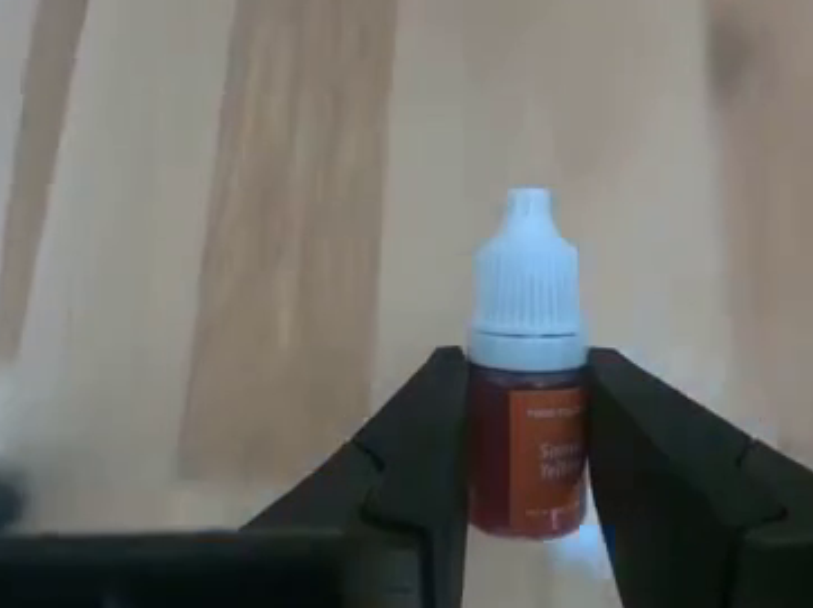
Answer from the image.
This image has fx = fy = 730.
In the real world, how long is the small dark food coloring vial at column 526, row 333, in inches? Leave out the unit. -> 1.9
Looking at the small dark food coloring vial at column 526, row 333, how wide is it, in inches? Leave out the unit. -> 0.6
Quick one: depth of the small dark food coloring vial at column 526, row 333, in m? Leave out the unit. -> 0.097
